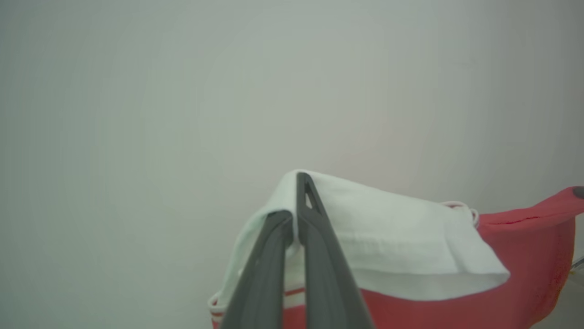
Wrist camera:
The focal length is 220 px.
The camera sees the pale wall at [182, 92] at a depth of 29.9 cm.
The camera depth at the spot at pixel [161, 34] is 27.9 cm.
The image puts the spot at pixel [111, 119] at a depth of 30.3 cm.
Relative to the camera, the spot at pixel [211, 16] sits at a depth of 28.9 cm.
